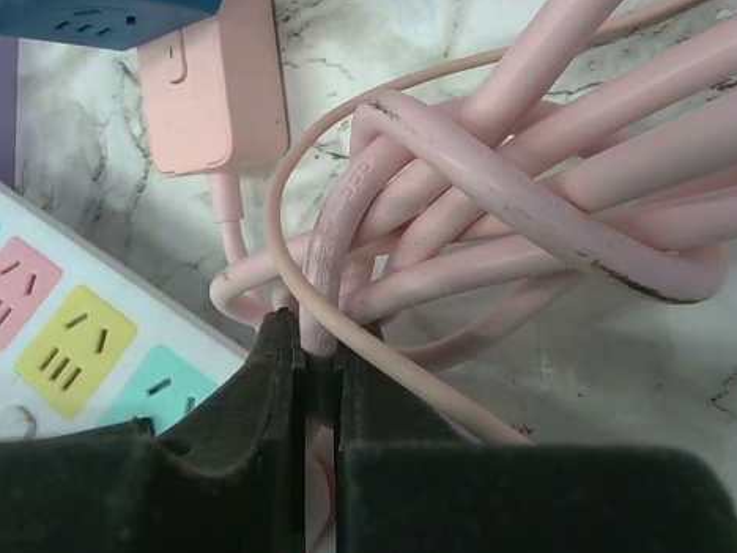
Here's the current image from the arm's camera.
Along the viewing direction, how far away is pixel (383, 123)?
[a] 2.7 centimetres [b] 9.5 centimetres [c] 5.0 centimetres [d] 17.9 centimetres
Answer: [b]
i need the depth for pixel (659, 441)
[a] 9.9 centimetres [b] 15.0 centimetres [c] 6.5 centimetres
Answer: [b]
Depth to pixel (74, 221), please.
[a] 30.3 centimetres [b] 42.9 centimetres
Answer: [a]
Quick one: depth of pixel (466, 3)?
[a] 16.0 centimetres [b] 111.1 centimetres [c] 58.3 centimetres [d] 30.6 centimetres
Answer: [a]
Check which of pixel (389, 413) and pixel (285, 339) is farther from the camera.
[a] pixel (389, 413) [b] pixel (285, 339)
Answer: [b]
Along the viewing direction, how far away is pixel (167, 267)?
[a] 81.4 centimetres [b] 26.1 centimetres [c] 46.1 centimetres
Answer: [b]
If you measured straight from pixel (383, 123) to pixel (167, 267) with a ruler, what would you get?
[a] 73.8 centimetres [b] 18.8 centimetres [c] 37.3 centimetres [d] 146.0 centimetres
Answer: [b]
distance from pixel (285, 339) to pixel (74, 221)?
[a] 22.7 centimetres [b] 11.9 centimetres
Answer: [a]
